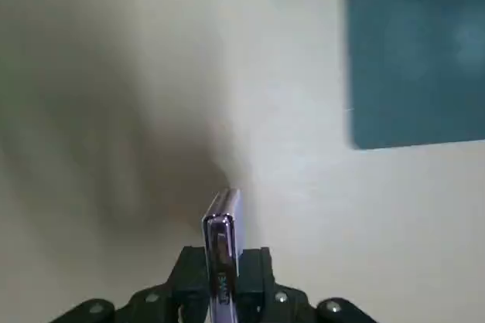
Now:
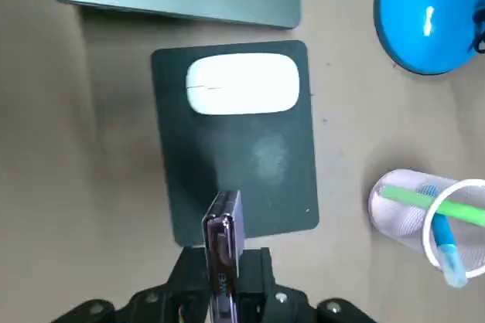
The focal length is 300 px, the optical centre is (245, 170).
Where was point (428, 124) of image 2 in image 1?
out of view
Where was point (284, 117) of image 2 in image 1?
out of view
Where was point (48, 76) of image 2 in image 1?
out of view
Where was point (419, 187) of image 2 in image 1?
out of view
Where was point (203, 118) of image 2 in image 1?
out of view
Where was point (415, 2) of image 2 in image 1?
out of view
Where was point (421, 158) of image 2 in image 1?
out of view
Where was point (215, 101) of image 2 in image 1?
out of view
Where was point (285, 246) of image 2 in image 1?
out of view
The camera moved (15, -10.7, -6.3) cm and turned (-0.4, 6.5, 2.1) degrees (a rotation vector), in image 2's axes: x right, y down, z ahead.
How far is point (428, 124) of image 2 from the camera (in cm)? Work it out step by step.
In image 1: out of view, so can't triangulate
Depth by eye ≈ 34.9 cm
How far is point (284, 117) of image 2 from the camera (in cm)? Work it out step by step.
In image 1: out of view, so can't triangulate
Depth by eye ≈ 32.4 cm
